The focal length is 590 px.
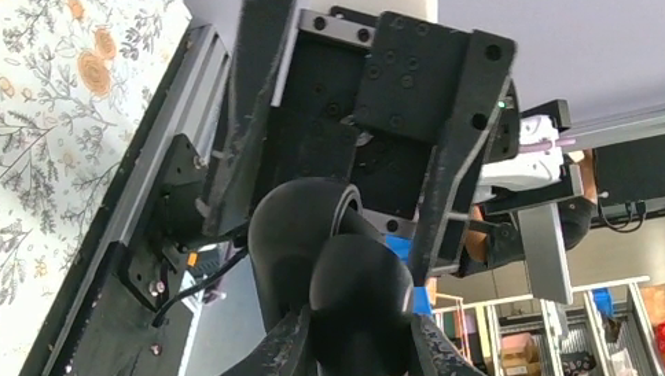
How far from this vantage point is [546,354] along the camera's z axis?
3956 mm

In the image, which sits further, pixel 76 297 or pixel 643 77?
pixel 643 77

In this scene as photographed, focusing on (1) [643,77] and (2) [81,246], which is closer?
(2) [81,246]

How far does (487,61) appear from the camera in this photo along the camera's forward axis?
0.812 ft

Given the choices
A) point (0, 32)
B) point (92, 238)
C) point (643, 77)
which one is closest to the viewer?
point (0, 32)

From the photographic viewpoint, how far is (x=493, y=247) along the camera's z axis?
167.6 cm

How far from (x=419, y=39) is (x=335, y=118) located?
0.050 m

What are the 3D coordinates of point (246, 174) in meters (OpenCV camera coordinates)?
(-0.031, -0.004, 0.218)

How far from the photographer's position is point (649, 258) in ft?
13.565

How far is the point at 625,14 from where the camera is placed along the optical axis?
0.737 m

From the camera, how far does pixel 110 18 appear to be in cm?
57.9

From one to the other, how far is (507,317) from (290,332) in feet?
14.368

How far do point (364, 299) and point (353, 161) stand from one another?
0.148 m

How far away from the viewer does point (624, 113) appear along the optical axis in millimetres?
839

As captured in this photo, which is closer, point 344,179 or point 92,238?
point 344,179

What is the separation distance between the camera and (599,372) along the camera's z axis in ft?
12.309

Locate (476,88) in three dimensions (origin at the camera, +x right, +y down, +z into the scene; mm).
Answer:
(58, -40, 242)

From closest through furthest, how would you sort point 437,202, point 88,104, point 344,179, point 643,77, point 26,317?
point 437,202, point 344,179, point 26,317, point 88,104, point 643,77

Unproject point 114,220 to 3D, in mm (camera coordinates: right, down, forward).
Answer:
(-184, 28, 511)

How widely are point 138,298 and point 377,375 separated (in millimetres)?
421

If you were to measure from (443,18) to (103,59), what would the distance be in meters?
0.414

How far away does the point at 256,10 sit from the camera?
246 millimetres

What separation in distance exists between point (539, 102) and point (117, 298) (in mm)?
627
